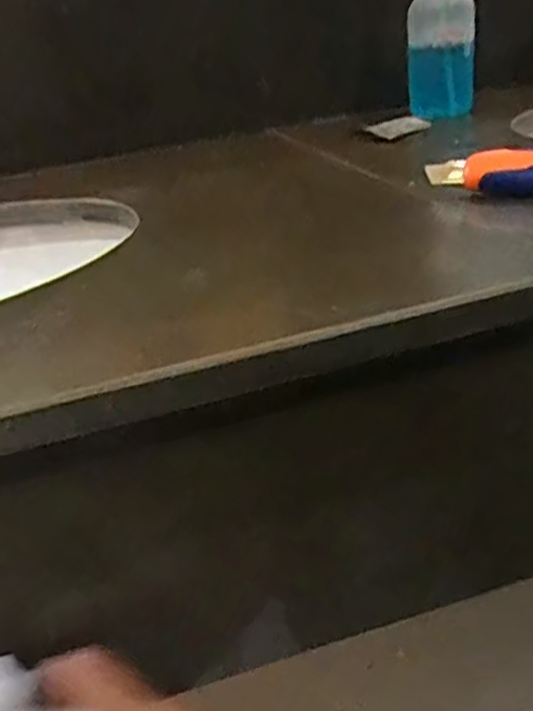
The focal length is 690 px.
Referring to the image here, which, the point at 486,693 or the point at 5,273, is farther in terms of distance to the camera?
the point at 486,693

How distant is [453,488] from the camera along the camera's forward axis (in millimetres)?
378

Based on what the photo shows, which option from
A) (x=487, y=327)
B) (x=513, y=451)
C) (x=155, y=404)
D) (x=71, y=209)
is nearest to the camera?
(x=155, y=404)

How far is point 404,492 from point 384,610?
78mm

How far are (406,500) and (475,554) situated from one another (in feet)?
0.20

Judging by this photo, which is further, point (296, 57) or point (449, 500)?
point (296, 57)

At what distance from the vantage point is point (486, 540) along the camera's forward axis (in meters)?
0.39

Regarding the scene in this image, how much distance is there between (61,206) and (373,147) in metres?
0.29

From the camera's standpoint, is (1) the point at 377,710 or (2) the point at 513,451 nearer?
(2) the point at 513,451

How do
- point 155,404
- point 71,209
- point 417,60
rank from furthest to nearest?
point 417,60, point 71,209, point 155,404

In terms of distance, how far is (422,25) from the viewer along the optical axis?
0.71 meters

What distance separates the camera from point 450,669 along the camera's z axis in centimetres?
120.6

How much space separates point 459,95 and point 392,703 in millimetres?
1027

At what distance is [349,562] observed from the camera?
15.27 inches

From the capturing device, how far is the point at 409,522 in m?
0.39

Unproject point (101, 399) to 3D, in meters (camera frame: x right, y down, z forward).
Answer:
(-0.068, 0.019, 0.289)

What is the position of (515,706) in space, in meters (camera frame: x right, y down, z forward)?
(0.466, 0.655, 1.215)

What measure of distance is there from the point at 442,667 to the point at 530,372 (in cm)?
104.8

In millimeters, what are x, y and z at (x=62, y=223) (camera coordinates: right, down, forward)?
(-181, -115, 647)

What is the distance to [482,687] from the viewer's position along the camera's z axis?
1213 mm

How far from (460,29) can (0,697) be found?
71.0 cm

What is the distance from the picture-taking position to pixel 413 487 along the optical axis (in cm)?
37.5

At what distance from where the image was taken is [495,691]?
1209mm
